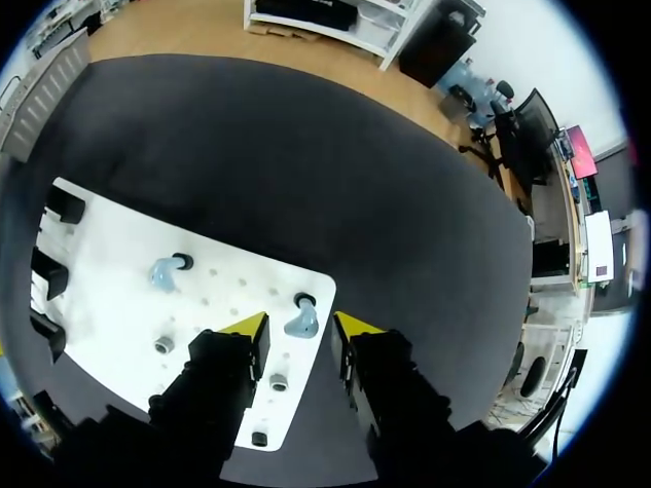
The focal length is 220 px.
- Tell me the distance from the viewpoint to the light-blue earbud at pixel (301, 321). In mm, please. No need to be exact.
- 104 mm
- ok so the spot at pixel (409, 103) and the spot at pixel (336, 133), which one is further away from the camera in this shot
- the spot at pixel (409, 103)
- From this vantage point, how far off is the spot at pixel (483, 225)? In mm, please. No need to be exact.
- 205 mm
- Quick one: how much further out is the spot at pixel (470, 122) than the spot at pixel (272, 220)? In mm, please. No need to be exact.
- 1151 mm
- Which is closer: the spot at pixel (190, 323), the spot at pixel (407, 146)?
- the spot at pixel (190, 323)
